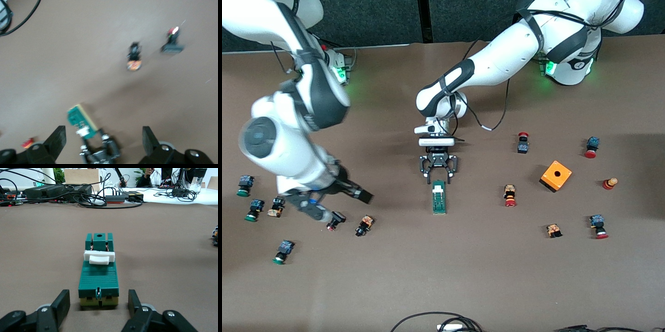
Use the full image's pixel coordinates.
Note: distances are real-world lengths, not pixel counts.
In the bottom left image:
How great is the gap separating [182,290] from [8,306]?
0.704 ft

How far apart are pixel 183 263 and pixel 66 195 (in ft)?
1.883

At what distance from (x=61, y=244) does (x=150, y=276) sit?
189 millimetres

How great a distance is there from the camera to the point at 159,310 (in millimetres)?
147

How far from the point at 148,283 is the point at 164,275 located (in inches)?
1.28

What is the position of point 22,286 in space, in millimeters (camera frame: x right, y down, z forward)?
(-119, 48, 178)

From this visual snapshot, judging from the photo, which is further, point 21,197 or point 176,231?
point 21,197

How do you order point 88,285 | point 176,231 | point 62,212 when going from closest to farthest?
1. point 88,285
2. point 176,231
3. point 62,212

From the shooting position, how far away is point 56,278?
0.630ft

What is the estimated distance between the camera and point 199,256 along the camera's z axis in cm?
23.9

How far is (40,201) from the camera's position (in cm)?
61.0

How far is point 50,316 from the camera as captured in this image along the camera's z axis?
10.0cm

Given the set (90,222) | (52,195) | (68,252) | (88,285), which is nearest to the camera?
(88,285)

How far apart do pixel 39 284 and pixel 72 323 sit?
81 millimetres

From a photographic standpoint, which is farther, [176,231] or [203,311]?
[176,231]

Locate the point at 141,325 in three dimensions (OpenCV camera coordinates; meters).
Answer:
(0.021, 0.048, 0.086)

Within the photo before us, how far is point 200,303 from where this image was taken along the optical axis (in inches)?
6.10

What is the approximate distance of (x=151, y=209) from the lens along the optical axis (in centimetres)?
51.5

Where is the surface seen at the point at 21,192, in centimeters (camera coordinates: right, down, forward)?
(-51.6, -34.3, 76.7)

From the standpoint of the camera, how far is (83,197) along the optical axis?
0.574m

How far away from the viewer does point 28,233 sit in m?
0.327

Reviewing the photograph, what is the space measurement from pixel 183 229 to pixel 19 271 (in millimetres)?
377

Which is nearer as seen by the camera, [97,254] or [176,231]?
[97,254]
